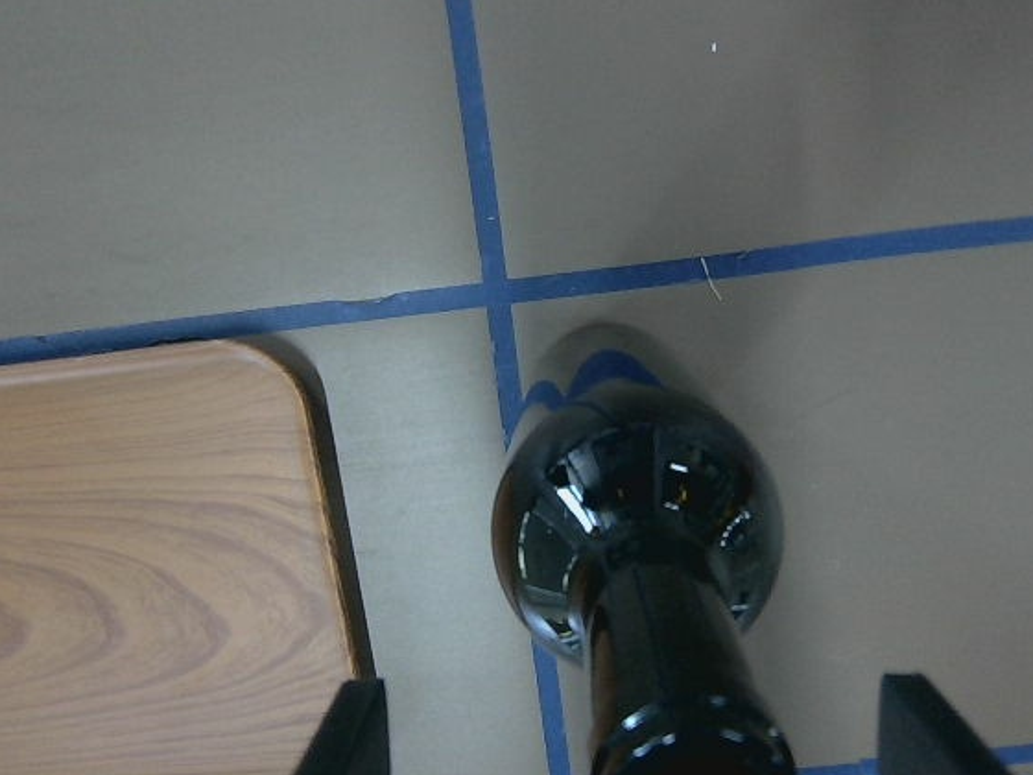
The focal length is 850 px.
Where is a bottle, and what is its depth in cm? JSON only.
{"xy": [637, 523], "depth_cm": 18.6}
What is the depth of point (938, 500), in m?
0.369
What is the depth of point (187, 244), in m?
0.347
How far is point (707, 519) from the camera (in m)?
0.194
